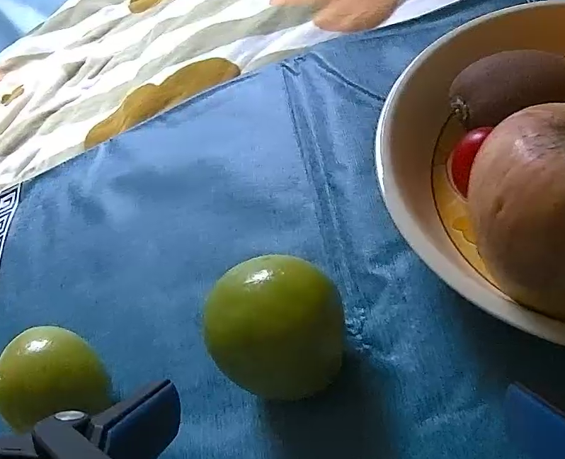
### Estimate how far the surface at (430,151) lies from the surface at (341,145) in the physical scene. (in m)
I'd say 0.054 m.

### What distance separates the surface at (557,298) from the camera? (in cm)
Maybe 14.0 cm.

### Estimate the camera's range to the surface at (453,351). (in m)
0.184 m, roughly.

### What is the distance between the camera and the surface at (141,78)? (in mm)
Somewhere near 810 mm.

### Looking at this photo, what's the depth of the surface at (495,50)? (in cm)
24.8 cm or so.

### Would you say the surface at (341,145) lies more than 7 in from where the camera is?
yes

